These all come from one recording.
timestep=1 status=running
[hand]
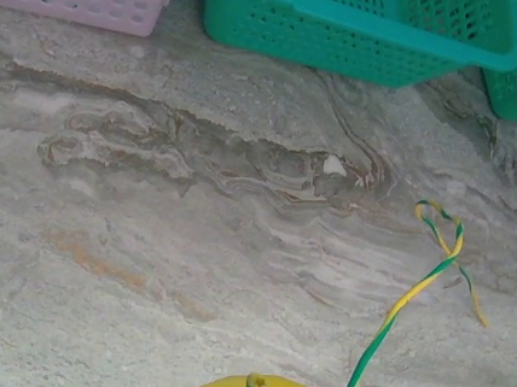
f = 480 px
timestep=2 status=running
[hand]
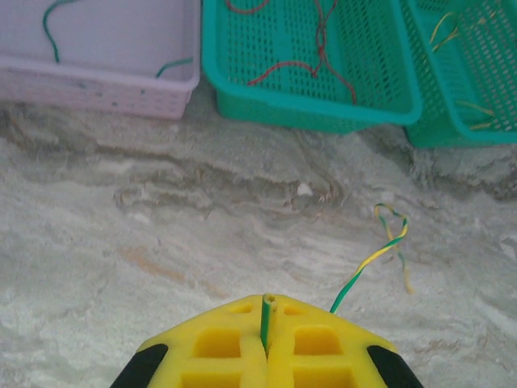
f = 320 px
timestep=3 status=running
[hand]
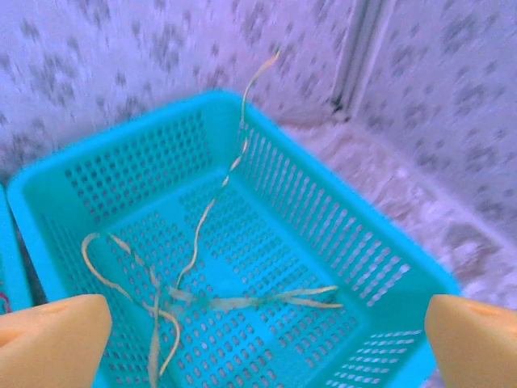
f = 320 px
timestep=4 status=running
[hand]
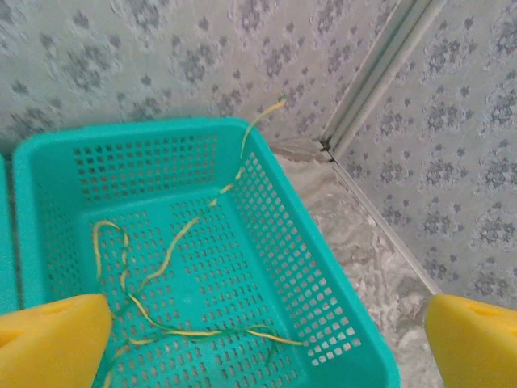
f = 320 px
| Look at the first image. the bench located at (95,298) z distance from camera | 29 centimetres |
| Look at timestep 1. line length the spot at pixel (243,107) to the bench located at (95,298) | 18 centimetres |
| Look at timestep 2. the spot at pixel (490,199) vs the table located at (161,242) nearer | the table located at (161,242) |
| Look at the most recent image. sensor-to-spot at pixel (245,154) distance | 42 centimetres |
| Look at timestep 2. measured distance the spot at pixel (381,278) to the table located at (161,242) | 28 centimetres |
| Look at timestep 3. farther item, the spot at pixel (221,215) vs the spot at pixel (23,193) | the spot at pixel (221,215) |
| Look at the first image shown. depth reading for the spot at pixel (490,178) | 47 centimetres |
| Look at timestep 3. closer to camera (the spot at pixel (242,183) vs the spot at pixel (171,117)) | the spot at pixel (171,117) |
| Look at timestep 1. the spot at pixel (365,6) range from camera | 47 centimetres |
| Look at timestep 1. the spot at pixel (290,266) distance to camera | 36 centimetres |
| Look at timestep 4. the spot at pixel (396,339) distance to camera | 41 centimetres |
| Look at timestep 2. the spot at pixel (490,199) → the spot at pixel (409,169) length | 16 centimetres |
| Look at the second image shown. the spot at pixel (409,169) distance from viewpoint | 48 centimetres |
